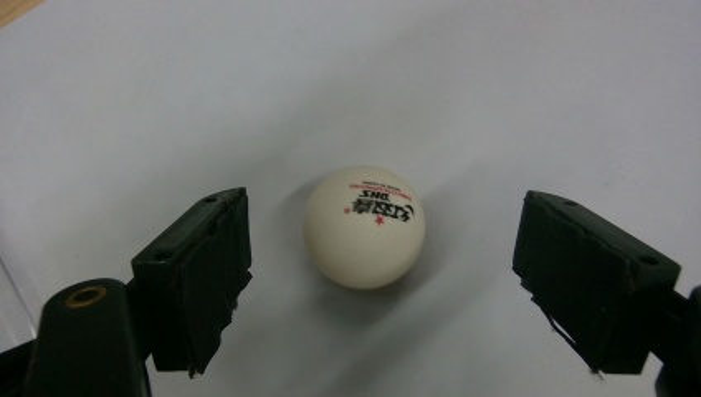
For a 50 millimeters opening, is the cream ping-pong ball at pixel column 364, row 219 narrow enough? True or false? True
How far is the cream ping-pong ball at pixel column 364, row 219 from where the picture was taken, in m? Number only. 0.098
